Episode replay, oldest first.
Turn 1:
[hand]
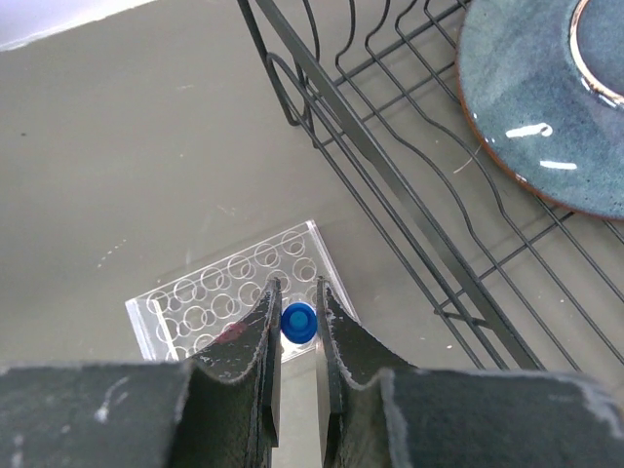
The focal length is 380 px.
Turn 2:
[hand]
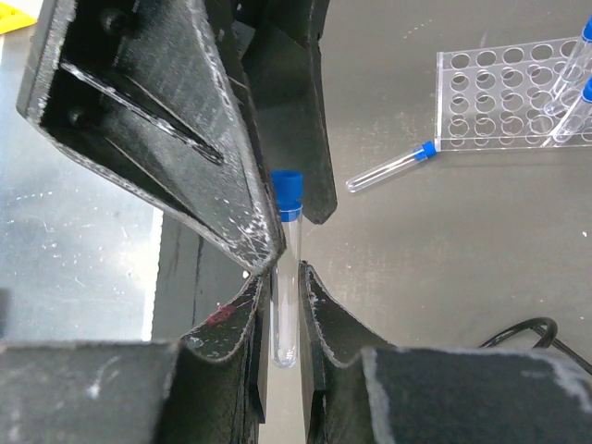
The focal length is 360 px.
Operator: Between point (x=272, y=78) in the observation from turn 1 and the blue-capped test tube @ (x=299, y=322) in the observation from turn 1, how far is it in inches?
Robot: 6.1
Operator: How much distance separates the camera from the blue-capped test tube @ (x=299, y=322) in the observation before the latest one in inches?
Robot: 5.1
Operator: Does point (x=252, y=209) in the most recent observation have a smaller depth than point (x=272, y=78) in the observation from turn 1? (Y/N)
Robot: Y
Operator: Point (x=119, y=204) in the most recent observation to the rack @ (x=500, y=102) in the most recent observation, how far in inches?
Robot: 16.3
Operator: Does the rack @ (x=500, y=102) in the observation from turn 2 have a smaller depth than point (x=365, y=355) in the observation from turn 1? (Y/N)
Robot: N
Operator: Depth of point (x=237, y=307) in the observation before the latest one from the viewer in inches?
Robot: 10.6
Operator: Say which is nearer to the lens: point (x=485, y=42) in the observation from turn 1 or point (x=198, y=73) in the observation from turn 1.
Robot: point (x=485, y=42) in the observation from turn 1
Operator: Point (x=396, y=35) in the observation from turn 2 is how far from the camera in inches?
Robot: 13.6
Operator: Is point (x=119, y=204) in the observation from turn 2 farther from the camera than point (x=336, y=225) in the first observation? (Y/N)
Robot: Y
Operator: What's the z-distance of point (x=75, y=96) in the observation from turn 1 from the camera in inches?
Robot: 12.4
